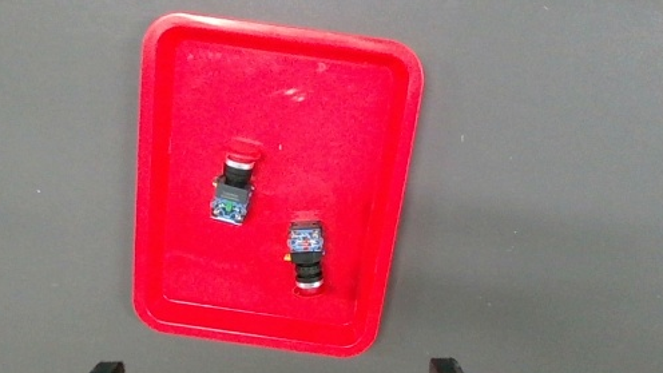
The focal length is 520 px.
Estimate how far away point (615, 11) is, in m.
0.478
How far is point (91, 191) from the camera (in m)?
0.548
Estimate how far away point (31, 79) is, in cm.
51.9
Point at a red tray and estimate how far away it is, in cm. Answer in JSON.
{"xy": [325, 102], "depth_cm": 51.0}
